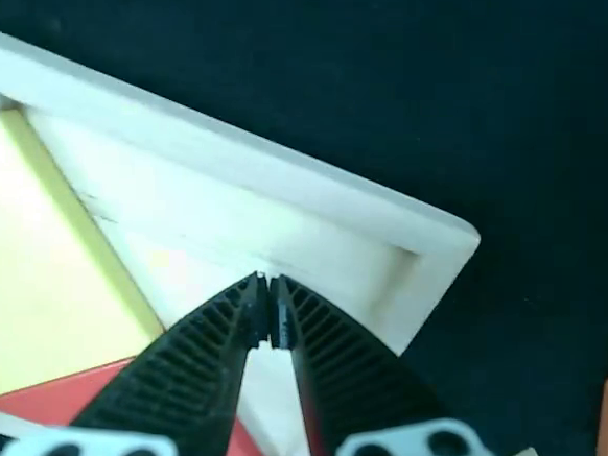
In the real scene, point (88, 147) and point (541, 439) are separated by 15.9cm, point to point.
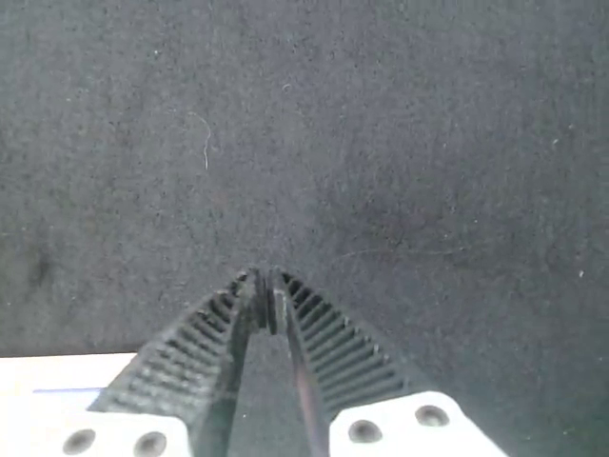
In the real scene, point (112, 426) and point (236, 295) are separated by 4.6cm, point to point.
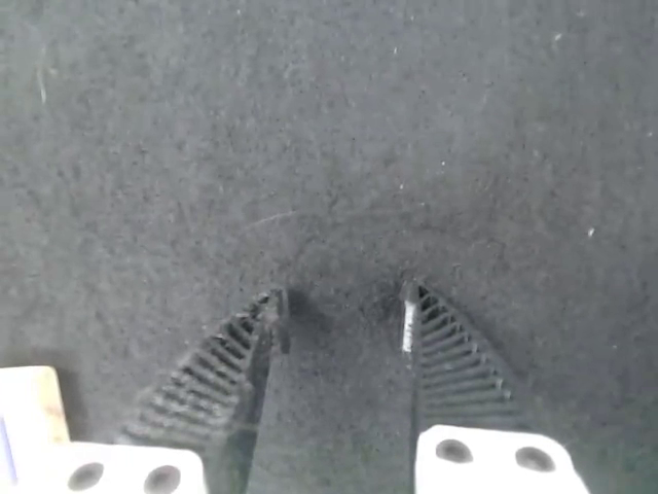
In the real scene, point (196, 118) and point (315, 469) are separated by 9.8cm, point to point.
